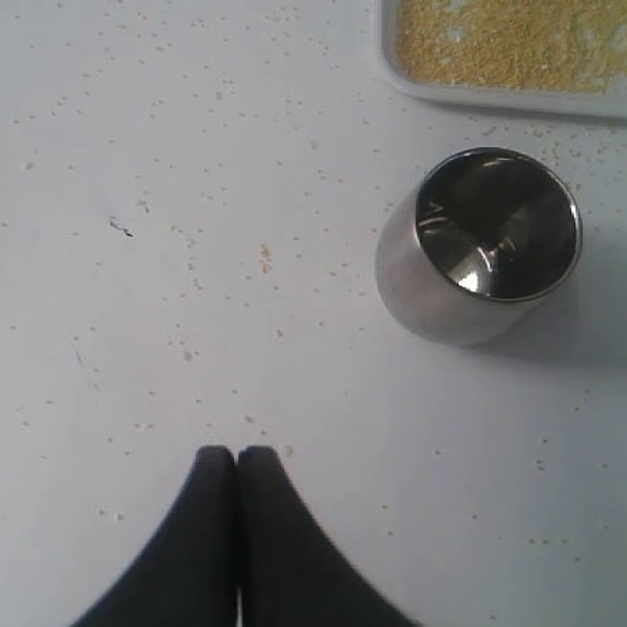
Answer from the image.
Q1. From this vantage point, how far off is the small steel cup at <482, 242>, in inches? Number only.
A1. 13.2

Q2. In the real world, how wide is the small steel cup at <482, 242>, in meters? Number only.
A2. 0.086

